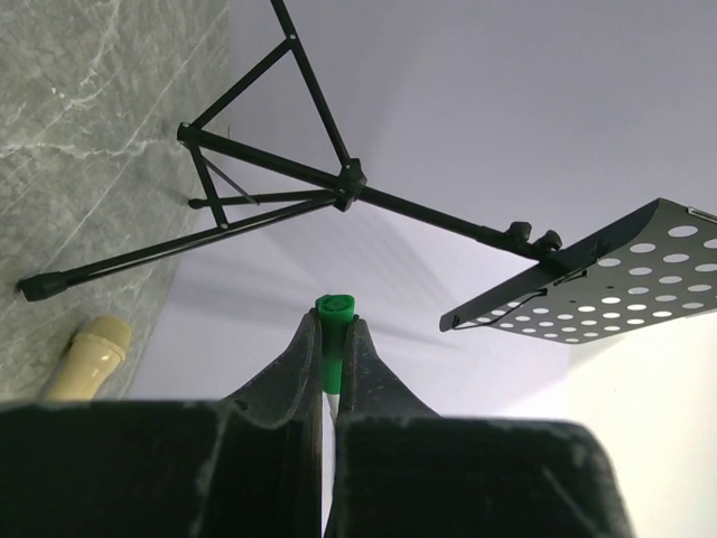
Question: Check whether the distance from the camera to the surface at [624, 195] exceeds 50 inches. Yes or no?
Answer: No

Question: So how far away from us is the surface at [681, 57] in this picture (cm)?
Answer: The depth is 58.0 centimetres.

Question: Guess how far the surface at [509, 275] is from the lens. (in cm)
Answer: The depth is 103.9 centimetres.

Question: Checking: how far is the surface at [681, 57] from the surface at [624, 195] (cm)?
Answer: Around 28.8 centimetres, point to point.

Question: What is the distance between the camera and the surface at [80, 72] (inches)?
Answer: The camera is 11.9 inches from the surface at [80, 72].

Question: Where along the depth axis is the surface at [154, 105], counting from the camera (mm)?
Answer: It's roughly 450 millimetres from the lens.

